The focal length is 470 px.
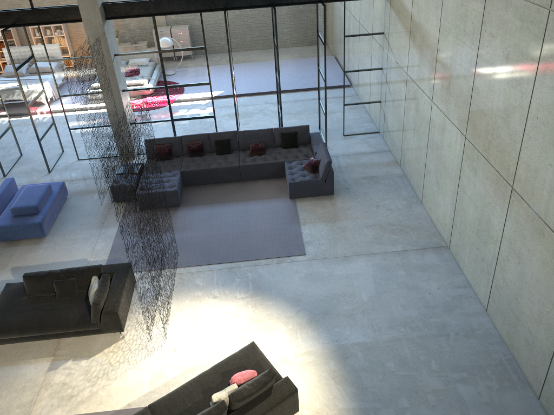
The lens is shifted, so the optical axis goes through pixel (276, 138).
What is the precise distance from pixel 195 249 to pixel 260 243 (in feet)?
4.01

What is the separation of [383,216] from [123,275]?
4.94m

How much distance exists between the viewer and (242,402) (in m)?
5.46

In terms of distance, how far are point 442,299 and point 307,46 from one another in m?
13.5

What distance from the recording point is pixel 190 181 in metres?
10.7

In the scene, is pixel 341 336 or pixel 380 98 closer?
pixel 341 336

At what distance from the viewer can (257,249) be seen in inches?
343

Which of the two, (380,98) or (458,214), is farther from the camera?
(380,98)

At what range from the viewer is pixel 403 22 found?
32.1 ft

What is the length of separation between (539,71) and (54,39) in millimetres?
9686

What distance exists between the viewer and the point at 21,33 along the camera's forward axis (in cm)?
1083

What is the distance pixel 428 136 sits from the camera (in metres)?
8.95

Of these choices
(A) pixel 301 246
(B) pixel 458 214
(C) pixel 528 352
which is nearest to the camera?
(C) pixel 528 352

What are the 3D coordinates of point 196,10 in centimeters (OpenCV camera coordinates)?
(-181, -285, 1060)

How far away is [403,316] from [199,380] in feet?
10.4

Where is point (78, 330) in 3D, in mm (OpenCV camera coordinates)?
(-2927, 2841, 7008)

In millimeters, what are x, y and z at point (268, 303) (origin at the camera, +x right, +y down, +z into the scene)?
(-143, 2649, 7605)

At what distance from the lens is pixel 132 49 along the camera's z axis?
430 inches

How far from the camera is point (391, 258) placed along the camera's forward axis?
8.34 meters

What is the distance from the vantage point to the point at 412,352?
6666mm

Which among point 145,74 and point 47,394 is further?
point 145,74

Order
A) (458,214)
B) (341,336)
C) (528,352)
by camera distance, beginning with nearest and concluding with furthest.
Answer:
(528,352) < (341,336) < (458,214)

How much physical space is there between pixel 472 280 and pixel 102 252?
6.54 meters
